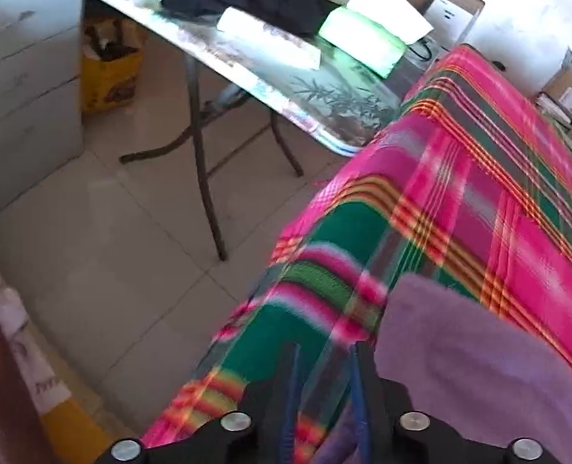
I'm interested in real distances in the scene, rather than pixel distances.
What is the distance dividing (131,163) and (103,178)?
3.67 inches

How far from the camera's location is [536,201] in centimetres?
29.3

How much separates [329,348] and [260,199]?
91.5cm

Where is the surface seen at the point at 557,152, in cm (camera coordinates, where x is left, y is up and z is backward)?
(-38.9, 12.5, -41.2)

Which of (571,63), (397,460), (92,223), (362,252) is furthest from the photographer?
(571,63)

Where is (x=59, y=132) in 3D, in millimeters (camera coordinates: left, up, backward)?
(571, 255, -760)

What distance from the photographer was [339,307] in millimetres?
160

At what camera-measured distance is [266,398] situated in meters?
0.086

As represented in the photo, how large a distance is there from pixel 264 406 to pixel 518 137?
1.370ft

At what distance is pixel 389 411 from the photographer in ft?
0.251

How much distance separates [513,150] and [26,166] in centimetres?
98.2

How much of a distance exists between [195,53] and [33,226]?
2.158ft

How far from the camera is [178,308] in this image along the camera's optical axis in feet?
2.700

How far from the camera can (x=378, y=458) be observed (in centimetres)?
6.3

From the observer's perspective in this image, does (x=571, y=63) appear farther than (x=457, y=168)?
Yes

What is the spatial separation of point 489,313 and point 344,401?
80mm

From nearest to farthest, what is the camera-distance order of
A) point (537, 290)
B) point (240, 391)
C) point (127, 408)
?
point (240, 391), point (537, 290), point (127, 408)

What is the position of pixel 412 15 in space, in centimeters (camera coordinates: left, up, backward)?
(-17.9, 33.3, -45.7)

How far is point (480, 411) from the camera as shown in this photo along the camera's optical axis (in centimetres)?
13.2

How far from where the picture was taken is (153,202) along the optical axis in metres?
0.920

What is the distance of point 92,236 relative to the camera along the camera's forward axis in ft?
2.680

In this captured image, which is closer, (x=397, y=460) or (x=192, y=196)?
(x=397, y=460)
